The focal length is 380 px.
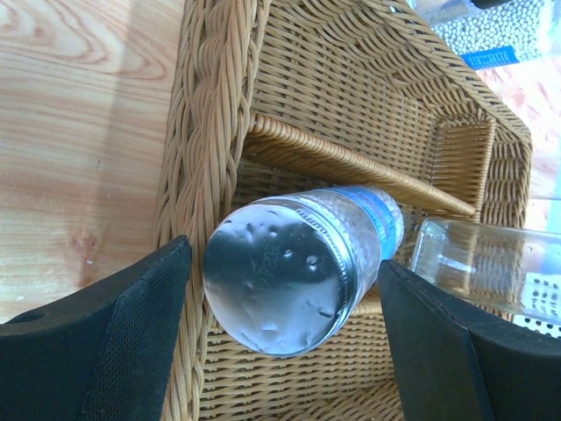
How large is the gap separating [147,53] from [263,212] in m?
0.12

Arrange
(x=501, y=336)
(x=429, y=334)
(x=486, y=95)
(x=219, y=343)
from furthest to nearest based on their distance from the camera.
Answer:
(x=486, y=95) → (x=219, y=343) → (x=429, y=334) → (x=501, y=336)

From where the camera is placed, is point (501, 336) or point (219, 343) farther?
point (219, 343)

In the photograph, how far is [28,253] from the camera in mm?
169

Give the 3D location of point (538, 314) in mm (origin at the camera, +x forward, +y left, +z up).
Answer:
(230, -162, -65)

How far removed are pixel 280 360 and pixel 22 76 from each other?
0.22 m

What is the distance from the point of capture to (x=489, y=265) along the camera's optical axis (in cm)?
25.0

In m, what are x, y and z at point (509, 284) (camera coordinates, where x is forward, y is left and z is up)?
(0.240, -0.150, -0.048)

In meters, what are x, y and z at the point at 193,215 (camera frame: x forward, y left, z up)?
(0.159, 0.036, -0.002)

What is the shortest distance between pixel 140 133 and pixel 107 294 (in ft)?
0.41

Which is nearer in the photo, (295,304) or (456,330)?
(456,330)

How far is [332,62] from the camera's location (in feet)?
0.88

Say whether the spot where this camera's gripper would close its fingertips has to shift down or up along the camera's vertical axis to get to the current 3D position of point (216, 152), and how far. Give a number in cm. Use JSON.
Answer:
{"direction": "up", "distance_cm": 4.4}

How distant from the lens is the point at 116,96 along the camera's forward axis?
0.611ft

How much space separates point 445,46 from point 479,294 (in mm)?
175

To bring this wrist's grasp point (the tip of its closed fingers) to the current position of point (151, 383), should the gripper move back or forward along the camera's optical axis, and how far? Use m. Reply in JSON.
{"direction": "back", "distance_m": 0.057}

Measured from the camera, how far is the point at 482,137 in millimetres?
336

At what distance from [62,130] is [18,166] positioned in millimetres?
24

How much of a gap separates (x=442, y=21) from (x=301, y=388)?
294mm

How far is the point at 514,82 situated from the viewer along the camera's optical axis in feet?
1.71

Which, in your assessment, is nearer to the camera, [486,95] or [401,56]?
[401,56]

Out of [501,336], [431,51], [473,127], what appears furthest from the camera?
[473,127]

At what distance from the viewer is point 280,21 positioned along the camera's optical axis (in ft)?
0.77

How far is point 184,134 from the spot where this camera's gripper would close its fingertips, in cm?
8.9

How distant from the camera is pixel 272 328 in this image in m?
0.13

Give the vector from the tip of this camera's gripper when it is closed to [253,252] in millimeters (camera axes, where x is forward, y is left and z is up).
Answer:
(-16, 13, 5)

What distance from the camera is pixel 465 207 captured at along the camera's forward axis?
31.4 cm
